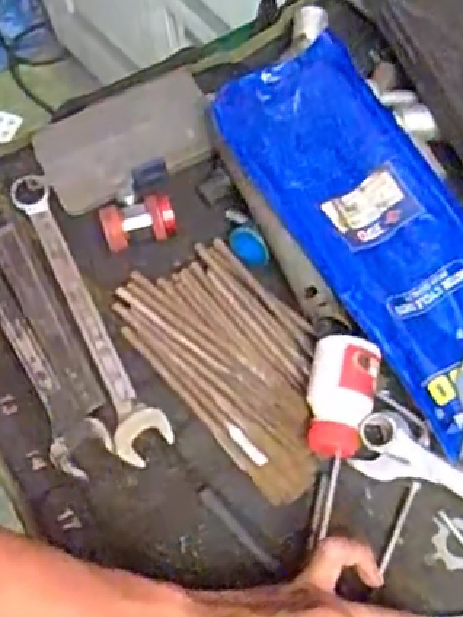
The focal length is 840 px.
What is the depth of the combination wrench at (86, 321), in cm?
56.2
